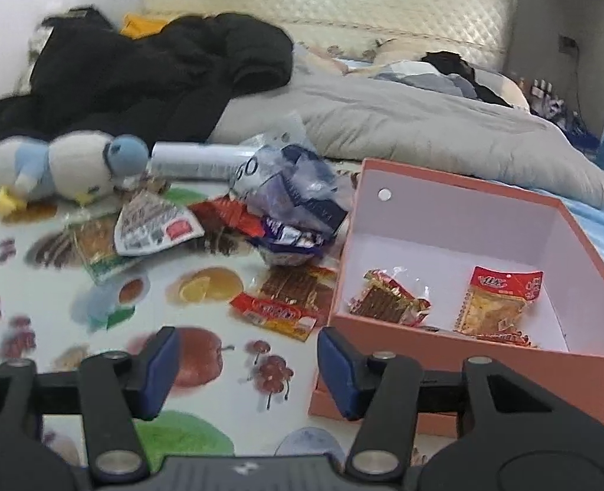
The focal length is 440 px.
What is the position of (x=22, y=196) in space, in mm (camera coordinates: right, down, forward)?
(-420, -72, 562)

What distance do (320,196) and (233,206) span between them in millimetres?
116

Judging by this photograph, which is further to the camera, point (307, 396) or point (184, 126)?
point (184, 126)

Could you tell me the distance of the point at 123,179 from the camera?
62.0 centimetres

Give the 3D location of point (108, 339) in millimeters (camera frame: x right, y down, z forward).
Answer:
(-194, 97, 407)

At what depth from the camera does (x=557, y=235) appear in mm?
544

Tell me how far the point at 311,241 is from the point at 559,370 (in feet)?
1.104

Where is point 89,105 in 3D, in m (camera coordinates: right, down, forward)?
(-0.411, -0.276, 0.754)

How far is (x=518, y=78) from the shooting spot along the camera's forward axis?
1871mm

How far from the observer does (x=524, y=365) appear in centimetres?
29.2

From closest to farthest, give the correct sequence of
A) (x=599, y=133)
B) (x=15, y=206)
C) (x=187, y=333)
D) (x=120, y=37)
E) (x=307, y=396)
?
(x=307, y=396) → (x=187, y=333) → (x=15, y=206) → (x=120, y=37) → (x=599, y=133)

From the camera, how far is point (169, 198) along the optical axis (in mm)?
667

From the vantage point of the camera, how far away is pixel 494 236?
23.55 inches

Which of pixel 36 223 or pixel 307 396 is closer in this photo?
pixel 307 396

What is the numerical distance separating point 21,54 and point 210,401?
6.530ft

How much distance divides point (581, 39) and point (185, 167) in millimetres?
2058

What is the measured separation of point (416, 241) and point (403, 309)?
17.4cm

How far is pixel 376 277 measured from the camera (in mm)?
530

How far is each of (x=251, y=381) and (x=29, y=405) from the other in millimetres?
338

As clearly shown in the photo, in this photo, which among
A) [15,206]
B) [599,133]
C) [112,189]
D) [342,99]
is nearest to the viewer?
[15,206]

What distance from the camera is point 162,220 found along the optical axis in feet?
1.802

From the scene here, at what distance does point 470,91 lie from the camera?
1320 millimetres

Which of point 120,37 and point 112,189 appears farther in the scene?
point 120,37
